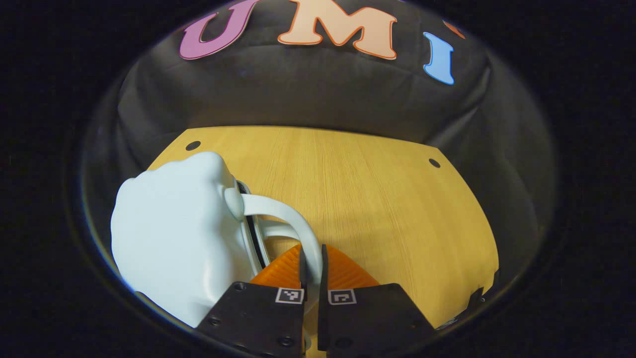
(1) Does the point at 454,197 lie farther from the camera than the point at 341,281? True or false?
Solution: True
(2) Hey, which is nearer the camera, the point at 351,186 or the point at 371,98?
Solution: point at 351,186
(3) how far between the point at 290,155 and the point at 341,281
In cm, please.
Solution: 35.3
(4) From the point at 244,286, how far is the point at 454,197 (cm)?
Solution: 54.7
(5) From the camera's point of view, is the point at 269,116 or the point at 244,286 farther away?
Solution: point at 269,116
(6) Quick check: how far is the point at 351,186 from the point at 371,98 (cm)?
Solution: 32.9
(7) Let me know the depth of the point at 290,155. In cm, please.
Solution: 39.0
